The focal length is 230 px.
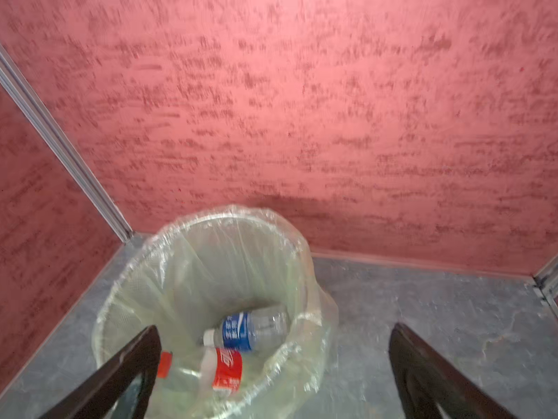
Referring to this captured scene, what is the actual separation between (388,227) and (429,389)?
1.783 feet

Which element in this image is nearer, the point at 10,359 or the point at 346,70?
the point at 346,70

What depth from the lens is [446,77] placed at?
355 mm

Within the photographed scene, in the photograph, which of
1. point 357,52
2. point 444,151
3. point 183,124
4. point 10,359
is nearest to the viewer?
point 357,52

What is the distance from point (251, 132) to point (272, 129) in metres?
0.045

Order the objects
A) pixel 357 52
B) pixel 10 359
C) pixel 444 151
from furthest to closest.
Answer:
pixel 10 359 → pixel 444 151 → pixel 357 52

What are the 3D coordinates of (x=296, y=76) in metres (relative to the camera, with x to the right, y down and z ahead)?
(0.029, -0.208, 0.390)

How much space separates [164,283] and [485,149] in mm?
582

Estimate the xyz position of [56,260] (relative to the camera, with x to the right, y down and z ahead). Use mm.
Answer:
(-616, 131, 633)

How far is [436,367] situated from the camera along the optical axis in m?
0.071

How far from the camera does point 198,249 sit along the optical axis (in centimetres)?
41.7

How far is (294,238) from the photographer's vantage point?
1.092 feet

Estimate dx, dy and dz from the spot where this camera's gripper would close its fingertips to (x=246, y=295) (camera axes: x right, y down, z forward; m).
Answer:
(-0.068, 0.128, 0.422)

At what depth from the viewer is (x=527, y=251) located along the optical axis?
54.3 centimetres

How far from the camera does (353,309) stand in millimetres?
554

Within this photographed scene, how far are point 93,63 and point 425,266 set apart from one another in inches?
33.75

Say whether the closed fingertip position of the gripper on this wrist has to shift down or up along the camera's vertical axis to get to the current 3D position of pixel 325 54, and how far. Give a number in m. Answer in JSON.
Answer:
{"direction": "up", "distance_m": 0.273}

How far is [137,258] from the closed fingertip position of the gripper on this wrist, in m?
0.329

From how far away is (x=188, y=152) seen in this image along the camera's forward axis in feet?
1.792

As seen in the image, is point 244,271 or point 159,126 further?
point 159,126

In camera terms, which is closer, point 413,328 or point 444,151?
point 444,151

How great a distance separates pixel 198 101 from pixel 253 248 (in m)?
0.290

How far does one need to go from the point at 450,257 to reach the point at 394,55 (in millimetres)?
480

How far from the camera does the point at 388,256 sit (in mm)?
639

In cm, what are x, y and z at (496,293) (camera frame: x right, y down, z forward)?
(48.3, 17.5, 54.6)

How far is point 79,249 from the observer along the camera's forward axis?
2.267 ft

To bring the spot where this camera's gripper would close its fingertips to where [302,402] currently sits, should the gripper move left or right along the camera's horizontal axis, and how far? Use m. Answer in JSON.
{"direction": "right", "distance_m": 0.030}
